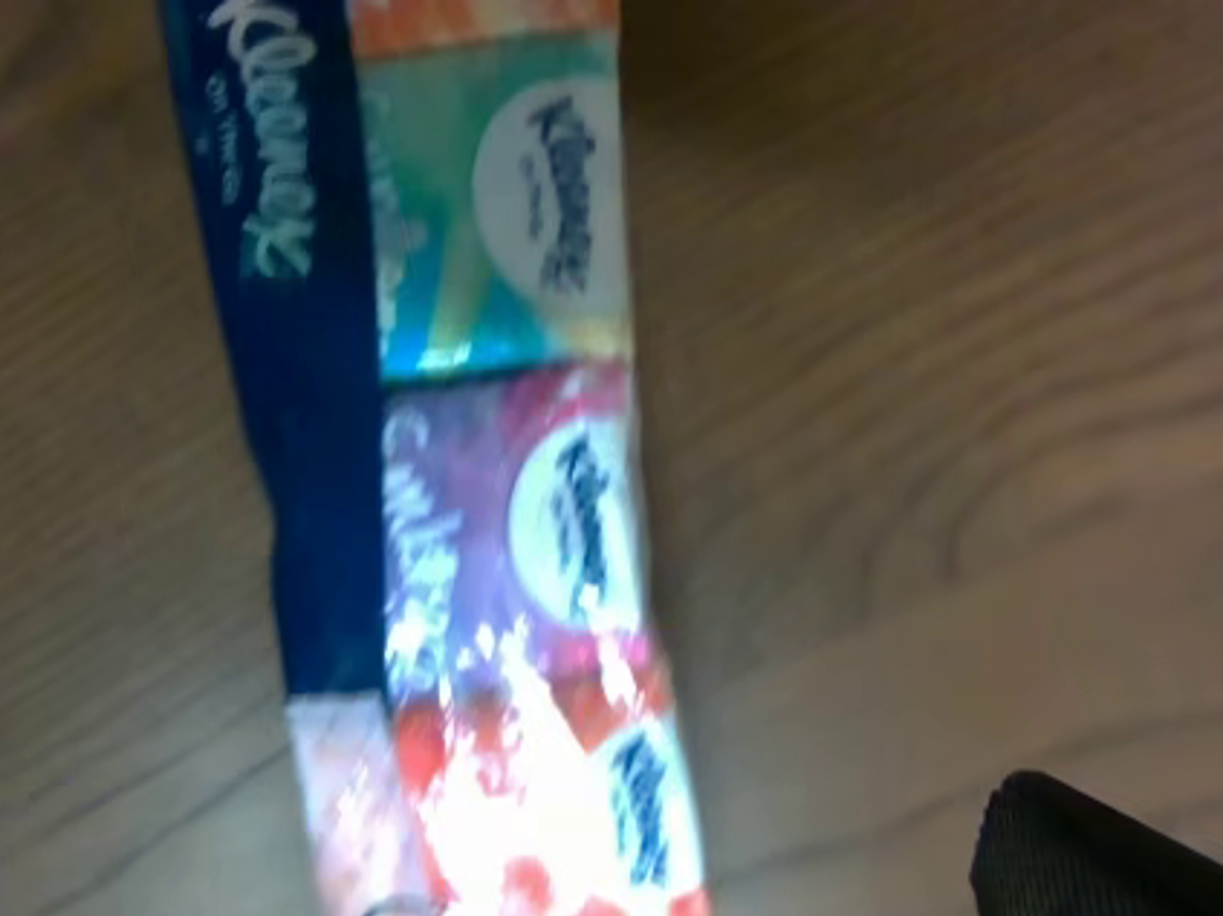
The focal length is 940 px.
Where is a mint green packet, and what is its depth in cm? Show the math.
Location: (487, 117)
Edges: (373, 216), (621, 197)
Apparent size = sqrt((621 - 373)^2 + (216 - 197)^2) = 249 px
Physical size ≈ 3.9 cm
Depth = focal length * physical size / apparent size = 940 * 3.9 / 249 = 14.7 cm
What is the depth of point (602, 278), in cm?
14.7
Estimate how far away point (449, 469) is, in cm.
15.1
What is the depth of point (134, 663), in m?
0.221
